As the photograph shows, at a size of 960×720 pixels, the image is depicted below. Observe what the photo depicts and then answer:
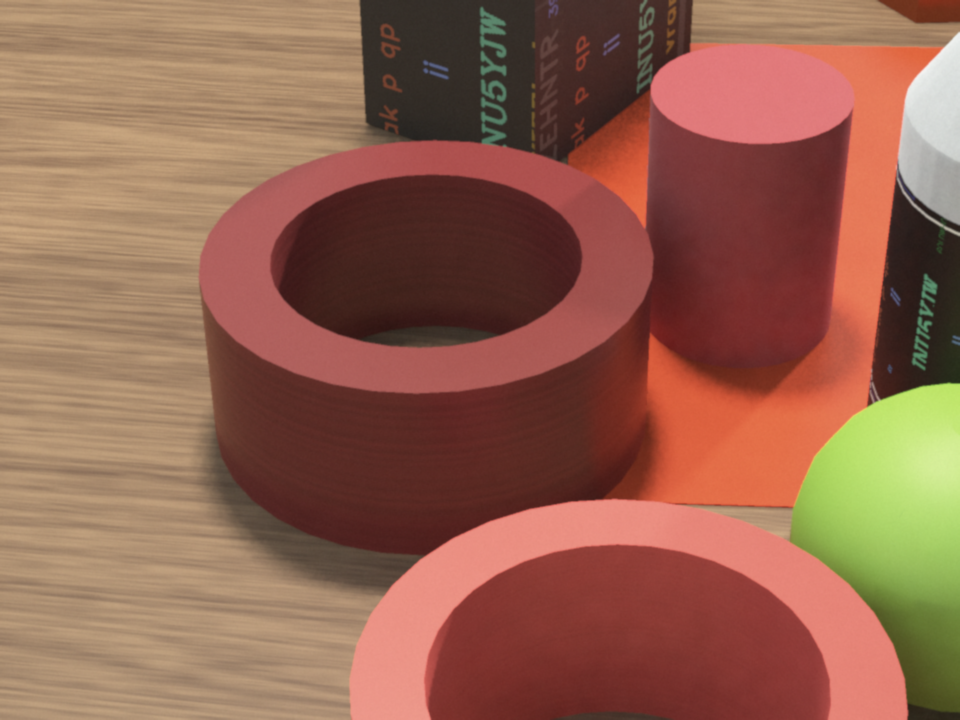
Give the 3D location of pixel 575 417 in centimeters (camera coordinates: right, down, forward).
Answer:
(2.2, 1.3, 47.9)

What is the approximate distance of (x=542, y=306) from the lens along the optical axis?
542 mm

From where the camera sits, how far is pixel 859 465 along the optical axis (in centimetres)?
42.3

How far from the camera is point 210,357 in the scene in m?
0.50

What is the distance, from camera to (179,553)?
49.0 centimetres

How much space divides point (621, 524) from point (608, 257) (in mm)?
98

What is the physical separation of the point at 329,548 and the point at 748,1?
31.1cm

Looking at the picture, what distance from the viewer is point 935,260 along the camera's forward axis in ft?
1.47

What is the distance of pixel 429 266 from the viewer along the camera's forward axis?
551 mm

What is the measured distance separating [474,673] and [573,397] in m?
0.08

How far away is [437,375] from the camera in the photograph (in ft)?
1.52

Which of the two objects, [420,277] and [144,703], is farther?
[420,277]

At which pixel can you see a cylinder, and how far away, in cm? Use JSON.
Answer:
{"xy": [745, 202], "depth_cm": 51.5}

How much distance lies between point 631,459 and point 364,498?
7.2cm

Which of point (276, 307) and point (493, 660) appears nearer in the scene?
point (493, 660)

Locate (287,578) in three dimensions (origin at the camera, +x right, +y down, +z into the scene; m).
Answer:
(-0.045, 0.051, 0.482)

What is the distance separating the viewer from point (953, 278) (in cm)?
44.7

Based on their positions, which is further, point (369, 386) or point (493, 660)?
point (369, 386)
